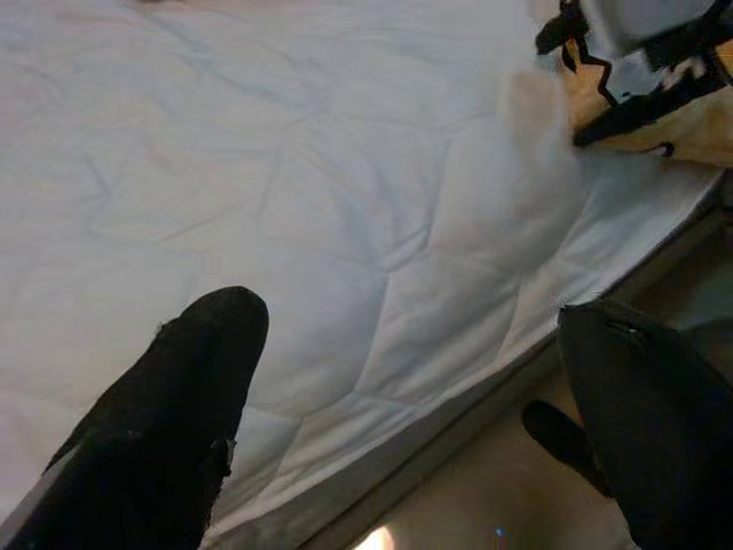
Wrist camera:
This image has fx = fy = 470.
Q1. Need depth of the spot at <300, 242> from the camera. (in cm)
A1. 29.7

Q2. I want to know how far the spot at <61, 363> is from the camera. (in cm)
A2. 27.4

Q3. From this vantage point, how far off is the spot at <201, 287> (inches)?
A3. 11.3

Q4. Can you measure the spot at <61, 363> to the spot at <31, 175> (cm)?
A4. 16.0

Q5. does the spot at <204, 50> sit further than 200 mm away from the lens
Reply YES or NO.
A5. YES

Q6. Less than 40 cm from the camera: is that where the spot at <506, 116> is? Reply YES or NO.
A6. YES

